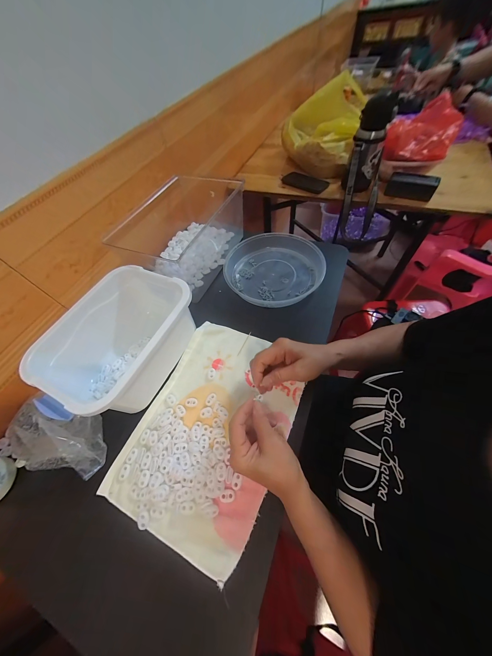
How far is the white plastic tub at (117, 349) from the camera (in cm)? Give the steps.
Edges: (159, 274), (68, 410)
Real size: about 31.0 cm
Size in pixels = sqrt((159 - 68)^2 + (410 - 274)^2) = 164 px
Focal length: about 220 px
Distance = focal length * real size / size in pixels = 220 * 31.0 / 164 = 41.6 cm
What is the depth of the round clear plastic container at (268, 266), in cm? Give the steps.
Edges: (222, 270), (326, 270)
Real size: about 25.4 cm
Size in pixels = 326 - 222 = 104 px
Distance = focal length * real size / size in pixels = 220 * 25.4 / 104 = 53.7 cm
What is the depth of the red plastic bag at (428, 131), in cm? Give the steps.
Edges: (383, 159), (461, 114)
Real size: about 27.5 cm
Size in pixels = sqrt((461 - 383)^2 + (159 - 114)^2) = 90 px
Distance = focal length * real size / size in pixels = 220 * 27.5 / 90 = 67.2 cm
